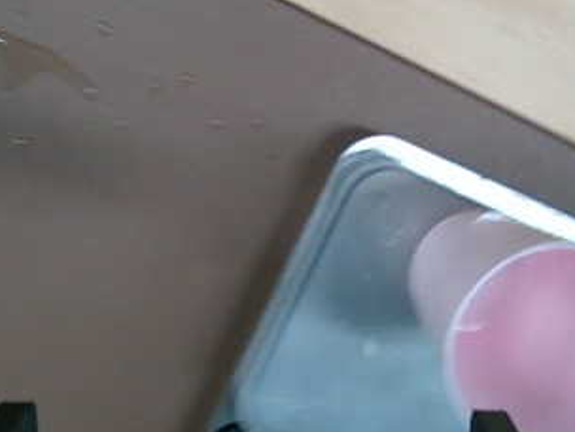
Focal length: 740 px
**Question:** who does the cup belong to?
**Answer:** can't tell from the photo

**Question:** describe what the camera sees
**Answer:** A pink cup lies on its side in a shiny metal tray on a brown surface with some water drops, with a light wood-coloured strip in the top right corner.

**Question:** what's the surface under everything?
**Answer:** a plain brown surface, maybe a tabletop

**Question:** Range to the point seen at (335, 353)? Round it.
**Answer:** approximately 34 centimetres

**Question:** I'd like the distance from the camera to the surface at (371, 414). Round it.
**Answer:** approximately 35 centimetres

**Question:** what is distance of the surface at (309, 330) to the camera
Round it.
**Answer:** approximately 33 centimetres

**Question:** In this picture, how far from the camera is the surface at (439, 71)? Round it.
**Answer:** approximately 33 centimetres

